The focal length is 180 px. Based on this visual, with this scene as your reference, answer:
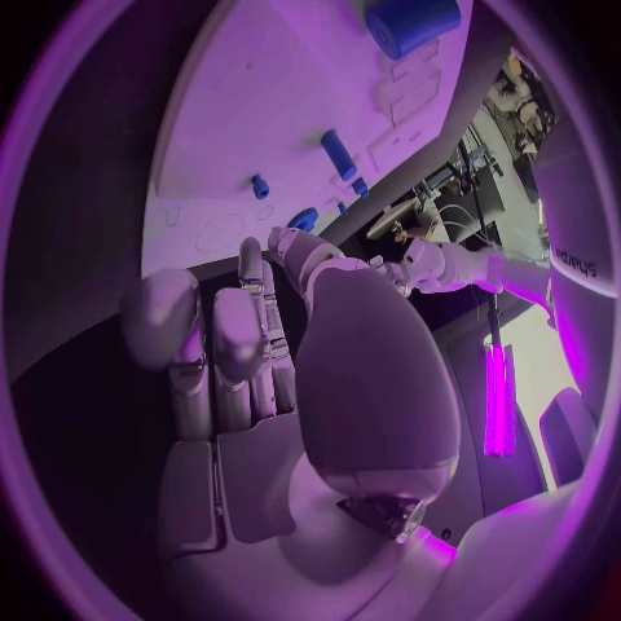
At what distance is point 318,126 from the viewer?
12.5 cm

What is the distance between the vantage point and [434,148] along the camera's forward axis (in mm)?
295

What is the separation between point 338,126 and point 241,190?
110mm

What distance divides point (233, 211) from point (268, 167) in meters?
0.058

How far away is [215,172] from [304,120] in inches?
3.18

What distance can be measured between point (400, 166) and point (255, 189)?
1.197 feet

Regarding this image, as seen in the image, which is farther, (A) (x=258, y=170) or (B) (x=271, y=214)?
(B) (x=271, y=214)

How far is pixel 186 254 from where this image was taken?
0.577ft

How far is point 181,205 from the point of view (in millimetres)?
113

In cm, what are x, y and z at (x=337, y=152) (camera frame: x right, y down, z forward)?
(2.7, -11.1, 12.7)

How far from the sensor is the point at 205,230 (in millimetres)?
167

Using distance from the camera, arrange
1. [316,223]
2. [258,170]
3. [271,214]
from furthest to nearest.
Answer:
[316,223]
[271,214]
[258,170]

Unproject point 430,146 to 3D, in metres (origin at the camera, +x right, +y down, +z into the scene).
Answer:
(0.294, -0.310, 0.279)

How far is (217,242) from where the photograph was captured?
0.669ft

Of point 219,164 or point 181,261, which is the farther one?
point 181,261

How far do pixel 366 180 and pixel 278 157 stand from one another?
0.215m

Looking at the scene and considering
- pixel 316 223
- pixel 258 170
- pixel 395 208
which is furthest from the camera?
pixel 395 208

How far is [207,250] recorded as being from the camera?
0.201m

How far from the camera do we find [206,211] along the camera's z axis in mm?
143

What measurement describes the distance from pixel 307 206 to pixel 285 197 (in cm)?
6.5

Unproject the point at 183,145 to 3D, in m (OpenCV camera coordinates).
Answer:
(-0.076, -0.082, 0.073)

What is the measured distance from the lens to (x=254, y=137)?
0.104 metres

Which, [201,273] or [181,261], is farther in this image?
[201,273]
